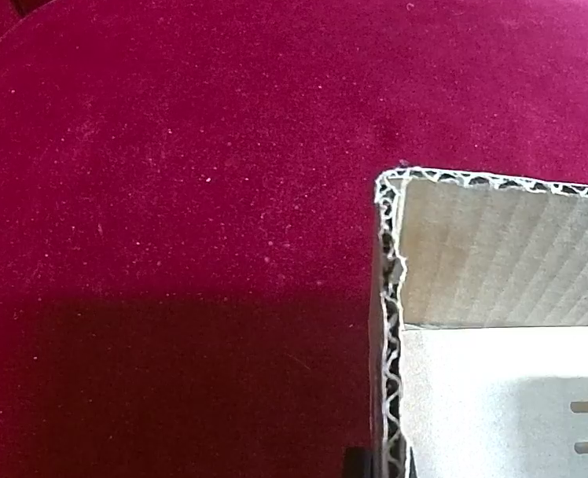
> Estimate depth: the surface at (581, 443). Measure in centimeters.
11.3
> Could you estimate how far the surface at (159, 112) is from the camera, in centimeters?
20.7
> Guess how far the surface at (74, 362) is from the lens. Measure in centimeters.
14.7
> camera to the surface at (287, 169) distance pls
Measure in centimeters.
17.9
